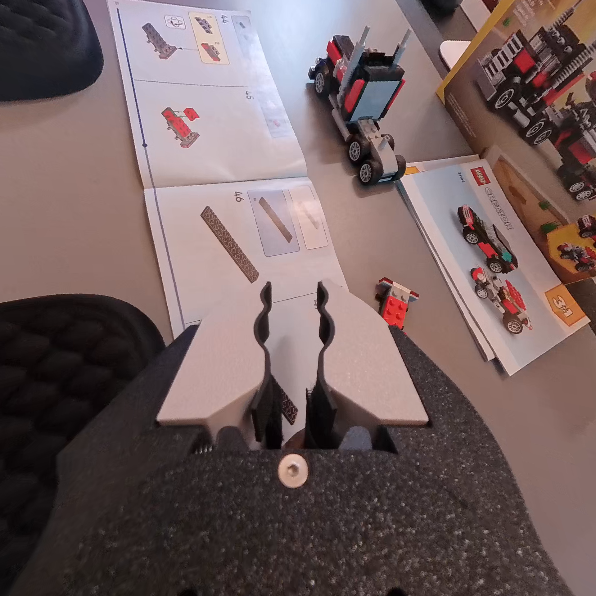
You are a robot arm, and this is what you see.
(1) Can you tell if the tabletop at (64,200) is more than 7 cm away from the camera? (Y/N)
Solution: Y
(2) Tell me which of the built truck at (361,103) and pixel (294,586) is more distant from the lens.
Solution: The built truck at (361,103)
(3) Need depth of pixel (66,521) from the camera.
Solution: 4.6 cm
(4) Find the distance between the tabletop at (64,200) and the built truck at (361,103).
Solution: 23.0 cm
